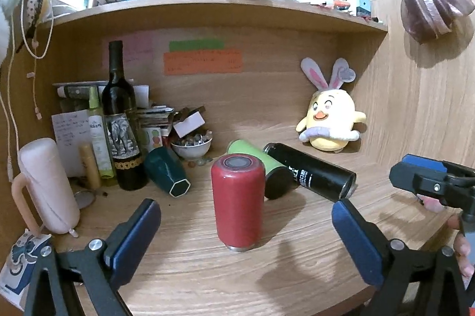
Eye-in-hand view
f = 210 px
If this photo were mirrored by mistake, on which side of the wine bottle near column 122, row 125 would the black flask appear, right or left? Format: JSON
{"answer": "left"}
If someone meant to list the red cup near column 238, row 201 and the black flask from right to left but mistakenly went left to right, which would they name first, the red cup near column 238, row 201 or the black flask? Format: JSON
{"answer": "the red cup"}
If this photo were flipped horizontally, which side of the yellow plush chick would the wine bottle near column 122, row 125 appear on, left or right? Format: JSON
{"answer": "right"}
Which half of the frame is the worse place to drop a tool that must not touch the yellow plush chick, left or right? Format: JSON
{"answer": "right"}
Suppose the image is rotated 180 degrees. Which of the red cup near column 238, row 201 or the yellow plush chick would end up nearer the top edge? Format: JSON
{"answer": "the red cup"}
